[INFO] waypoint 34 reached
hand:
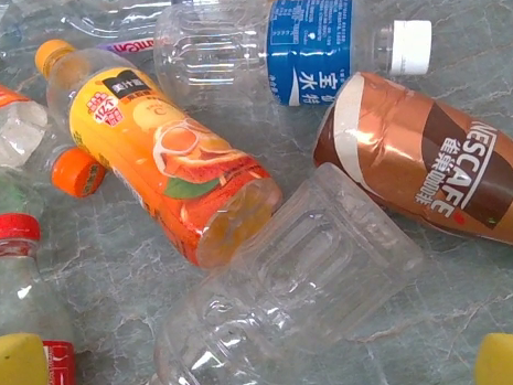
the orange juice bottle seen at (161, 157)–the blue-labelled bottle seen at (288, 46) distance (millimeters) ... 91
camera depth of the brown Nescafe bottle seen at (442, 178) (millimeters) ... 191
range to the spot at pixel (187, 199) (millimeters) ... 211
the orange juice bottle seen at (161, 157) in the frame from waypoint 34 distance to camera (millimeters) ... 223
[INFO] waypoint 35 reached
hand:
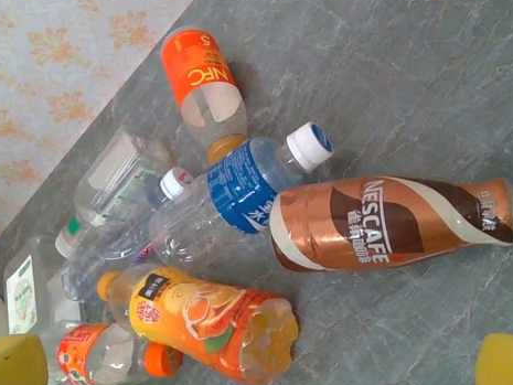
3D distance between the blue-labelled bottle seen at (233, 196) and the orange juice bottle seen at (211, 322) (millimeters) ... 89
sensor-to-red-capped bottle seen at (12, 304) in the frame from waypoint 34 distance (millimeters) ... 241
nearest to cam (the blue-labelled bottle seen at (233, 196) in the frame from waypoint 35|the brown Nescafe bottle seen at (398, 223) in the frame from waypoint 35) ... brown Nescafe bottle
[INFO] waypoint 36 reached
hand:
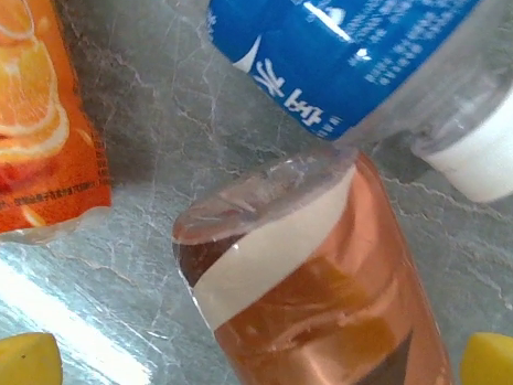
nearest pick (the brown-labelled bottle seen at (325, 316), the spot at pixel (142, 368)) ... brown-labelled bottle seen at (325, 316)
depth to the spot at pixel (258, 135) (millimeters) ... 151
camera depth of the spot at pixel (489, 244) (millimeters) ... 154
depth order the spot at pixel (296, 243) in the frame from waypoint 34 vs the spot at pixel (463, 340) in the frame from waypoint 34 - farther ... spot at pixel (463, 340) in the frame from waypoint 34
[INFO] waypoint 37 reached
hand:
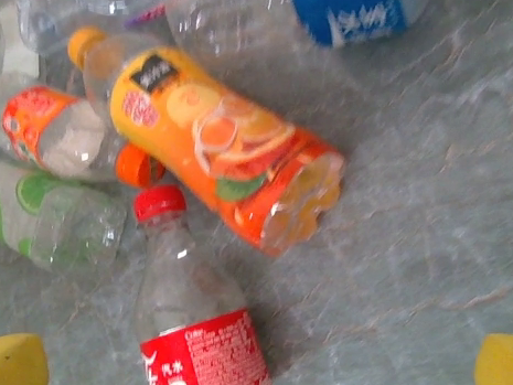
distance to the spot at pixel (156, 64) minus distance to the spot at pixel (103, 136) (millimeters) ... -49
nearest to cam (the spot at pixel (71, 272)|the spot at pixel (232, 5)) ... spot at pixel (232, 5)
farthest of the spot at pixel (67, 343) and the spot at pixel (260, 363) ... spot at pixel (67, 343)
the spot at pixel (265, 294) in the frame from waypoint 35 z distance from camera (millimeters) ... 297
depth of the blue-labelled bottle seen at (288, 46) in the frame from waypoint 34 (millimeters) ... 234
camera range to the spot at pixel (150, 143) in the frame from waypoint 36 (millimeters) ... 152
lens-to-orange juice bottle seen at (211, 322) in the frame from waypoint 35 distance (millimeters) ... 292
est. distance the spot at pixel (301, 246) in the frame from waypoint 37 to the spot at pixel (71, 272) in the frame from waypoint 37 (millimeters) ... 203
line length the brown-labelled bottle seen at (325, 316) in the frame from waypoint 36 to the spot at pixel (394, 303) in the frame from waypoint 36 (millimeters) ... 18
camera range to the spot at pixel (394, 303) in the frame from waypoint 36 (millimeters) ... 99
